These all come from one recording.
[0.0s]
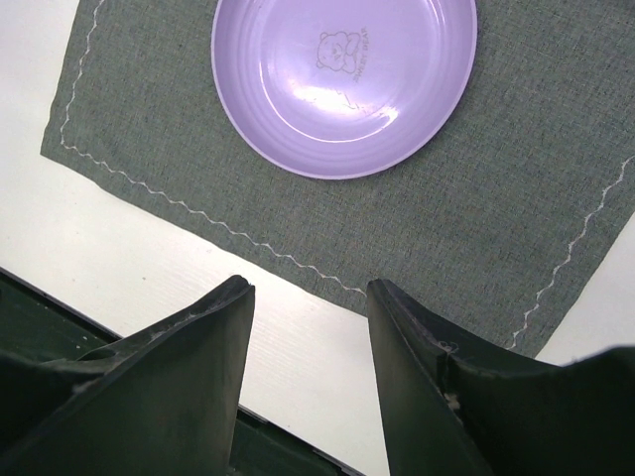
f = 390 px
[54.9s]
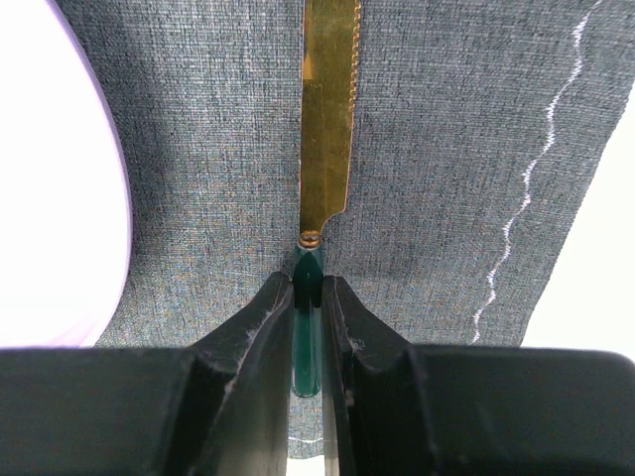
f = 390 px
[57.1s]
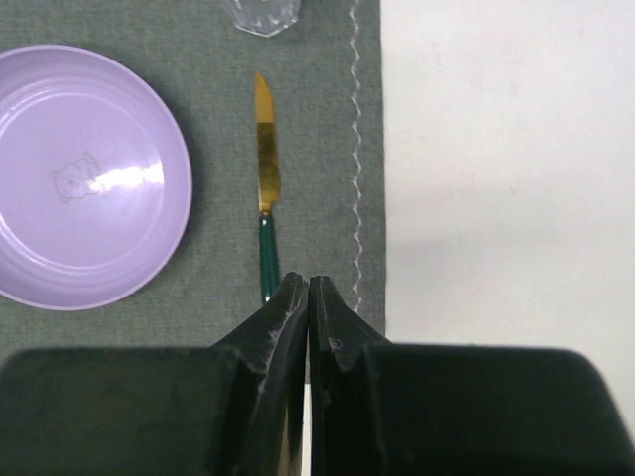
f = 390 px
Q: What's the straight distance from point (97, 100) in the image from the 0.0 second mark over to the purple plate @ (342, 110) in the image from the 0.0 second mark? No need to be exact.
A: 0.23 m.
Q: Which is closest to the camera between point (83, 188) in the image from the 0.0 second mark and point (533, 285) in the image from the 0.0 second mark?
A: Point (533, 285) in the image from the 0.0 second mark.
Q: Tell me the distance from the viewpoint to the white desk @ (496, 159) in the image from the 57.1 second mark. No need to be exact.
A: 0.32 m.
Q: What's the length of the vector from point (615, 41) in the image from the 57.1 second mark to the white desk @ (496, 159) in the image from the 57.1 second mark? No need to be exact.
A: 0.13 m.
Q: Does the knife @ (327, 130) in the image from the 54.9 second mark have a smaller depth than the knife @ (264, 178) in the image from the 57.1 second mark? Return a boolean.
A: True
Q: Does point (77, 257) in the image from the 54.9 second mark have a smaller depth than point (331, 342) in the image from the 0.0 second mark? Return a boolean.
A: True
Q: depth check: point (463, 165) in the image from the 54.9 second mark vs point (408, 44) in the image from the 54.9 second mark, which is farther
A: Point (463, 165) in the image from the 54.9 second mark.
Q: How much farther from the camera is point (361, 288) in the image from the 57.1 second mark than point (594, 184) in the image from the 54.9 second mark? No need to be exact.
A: 0.19 m.
